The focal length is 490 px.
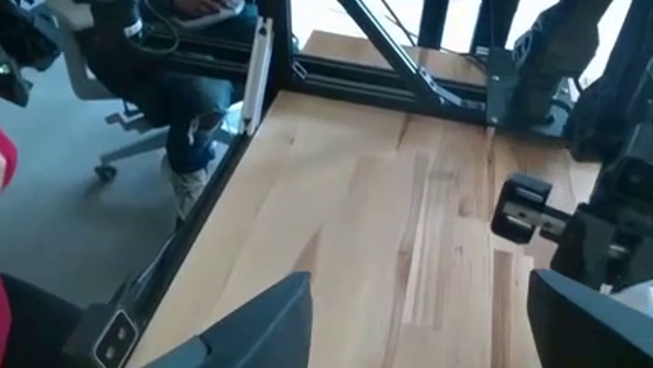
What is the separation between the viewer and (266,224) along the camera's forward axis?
544mm

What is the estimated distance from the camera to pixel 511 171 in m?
0.606

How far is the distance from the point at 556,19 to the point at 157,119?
3.312ft

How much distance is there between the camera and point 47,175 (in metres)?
1.708

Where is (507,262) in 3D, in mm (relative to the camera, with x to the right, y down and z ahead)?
(195, 84, 506)

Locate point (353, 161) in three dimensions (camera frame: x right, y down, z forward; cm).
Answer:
(3.5, -2.7, 61.5)

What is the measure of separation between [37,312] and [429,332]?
1.583 feet

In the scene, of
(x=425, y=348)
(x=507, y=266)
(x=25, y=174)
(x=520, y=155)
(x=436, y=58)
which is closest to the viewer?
(x=425, y=348)

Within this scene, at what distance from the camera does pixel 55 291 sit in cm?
139.4

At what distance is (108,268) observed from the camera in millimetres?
1449

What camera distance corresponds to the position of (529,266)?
0.501 m

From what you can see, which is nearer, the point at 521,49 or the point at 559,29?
the point at 559,29

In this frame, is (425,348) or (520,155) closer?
(425,348)

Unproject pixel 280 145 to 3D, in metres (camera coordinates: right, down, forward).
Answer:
(-0.056, -0.048, 0.636)

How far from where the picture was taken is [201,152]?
135.3 cm

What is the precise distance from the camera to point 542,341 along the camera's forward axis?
0.092m

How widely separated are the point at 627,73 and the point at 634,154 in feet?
0.400

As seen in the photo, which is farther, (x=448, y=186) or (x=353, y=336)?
(x=448, y=186)

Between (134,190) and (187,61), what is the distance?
1.025 m

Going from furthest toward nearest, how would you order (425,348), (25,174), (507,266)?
(25,174) → (507,266) → (425,348)

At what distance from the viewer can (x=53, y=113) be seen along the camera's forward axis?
194.6cm

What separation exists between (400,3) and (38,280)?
1199mm

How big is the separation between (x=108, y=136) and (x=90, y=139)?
5.9cm
